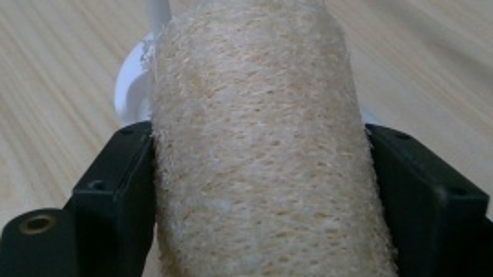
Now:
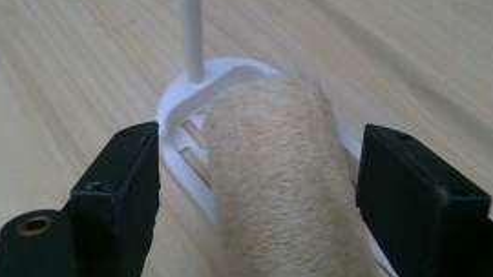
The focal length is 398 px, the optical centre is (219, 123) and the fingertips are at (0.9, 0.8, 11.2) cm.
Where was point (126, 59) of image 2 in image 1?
[85, 23]
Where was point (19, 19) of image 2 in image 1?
out of view
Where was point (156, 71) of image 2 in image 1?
[120, 37]
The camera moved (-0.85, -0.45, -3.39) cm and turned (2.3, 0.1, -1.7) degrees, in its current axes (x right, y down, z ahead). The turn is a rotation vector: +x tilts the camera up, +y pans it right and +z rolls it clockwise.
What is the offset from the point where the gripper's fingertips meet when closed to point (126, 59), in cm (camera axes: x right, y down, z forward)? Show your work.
Same point in image 1: (85, 23)
Lens distortion: small
Without the rotation = (85, 23) rotated by (-2.3, -0.1, 1.7) degrees = (88, 36)
Parallax in x = 88 - 126 = -38 px
Pixels from centre = 88 - 219 = -131 px
Depth = (focal length * move right - pixels from centre * move ahead) / parallax = (398 * (-0.85) - (-131) * (-3.39)) / (-38) = (-338.3 - 444.09) / (-38) = -782.39 / (-38) = 20.6 cm
Right of the camera = (x - centre x) * depth / focal length = (126 - 219) * 20.6 / 398 = -4.8 cm
Down from the camera = (y - centre y) * depth / focal length = (59 - 123) * 20.6 / 398 = -3.3 cm
Offset = (right, down, depth) - fingertips = (-4.8, -3.3, 20.6) - (0.9, 0.8, 11.2) = (-5.7, -4.1, 9.4) cm
Is that point where the fingertips would close? no
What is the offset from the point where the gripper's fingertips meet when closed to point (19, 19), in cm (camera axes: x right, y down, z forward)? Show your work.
Same point in image 1: out of view, so can't triangulate
Depth by eye: about 21.6 cm
Right of the camera: about -11.0 cm
Down from the camera: about -5.7 cm
Offset = (right, down, depth) - fingertips = (-11.0, -5.7, 21.6) - (0.9, 0.8, 11.2) = (-11.9, -6.5, 10.4) cm
Is that point where the fingertips would close? no
